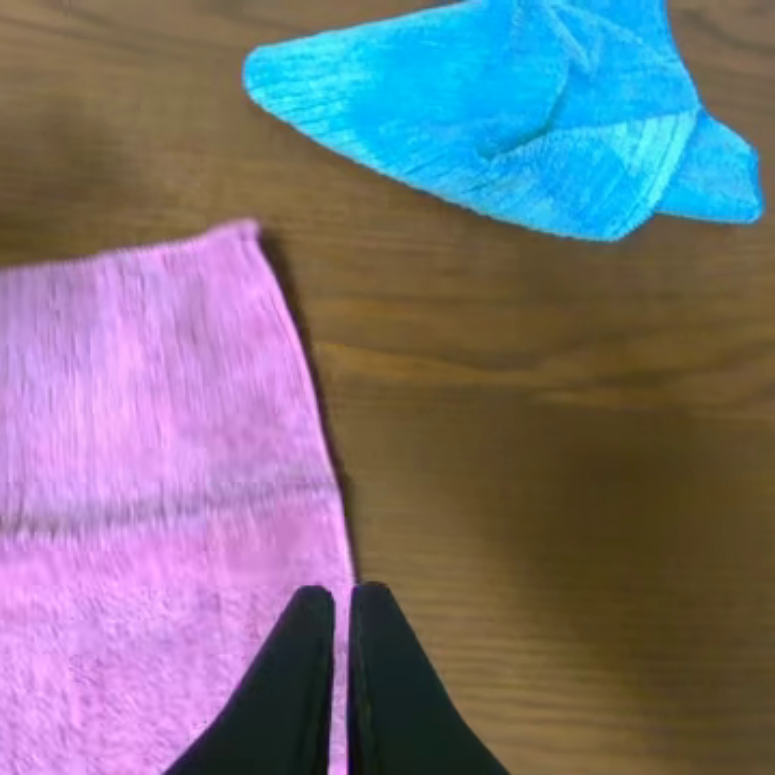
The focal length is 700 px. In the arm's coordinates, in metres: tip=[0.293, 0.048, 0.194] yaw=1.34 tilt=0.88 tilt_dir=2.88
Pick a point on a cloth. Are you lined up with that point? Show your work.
Cloth: at (3, 519)
Where the gripper would land if it went straight down: (323, 693)
Error right in the image ≈ -0.137 m
Error up in the image ≈ 0.066 m
Image right, in the arm's axes = (cos(yaw), sin(yaw)) = (cos(1.34), sin(1.34)) = (0.229, 0.973)
Image up, in the arm's axes = (-sin(yaw), cos(yaw)) = (-0.973, 0.229)
Move = error right × image right + error up × image up = -0.137 × (0.229, 0.973) + 0.066 × (-0.973, 0.229) = (-0.096, -0.118) m
New position = tip + move = (0.293, 0.048) + (-0.096, -0.118) = (0.197, -0.070) m
Distance to move = √((-0.096)² + (-0.118)²) = 0.152 m
Lined up (within 0.02 m)? 0.152 ≥ 0.02, so no
